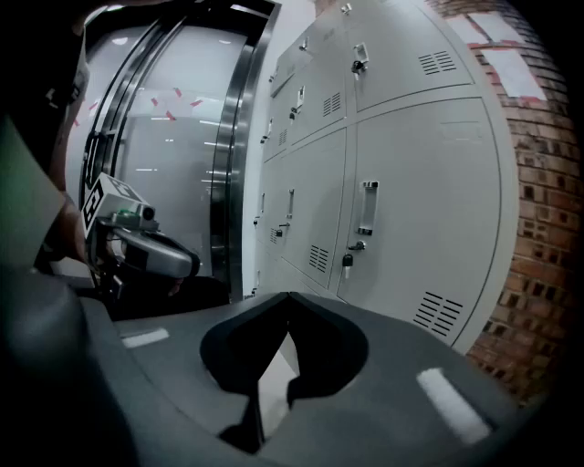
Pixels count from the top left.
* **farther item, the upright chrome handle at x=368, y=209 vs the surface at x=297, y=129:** The surface at x=297, y=129
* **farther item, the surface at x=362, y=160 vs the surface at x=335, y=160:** The surface at x=335, y=160
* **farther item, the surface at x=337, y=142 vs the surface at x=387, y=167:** The surface at x=337, y=142
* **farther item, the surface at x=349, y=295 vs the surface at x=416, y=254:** The surface at x=349, y=295
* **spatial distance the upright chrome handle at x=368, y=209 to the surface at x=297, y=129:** 41.7 cm
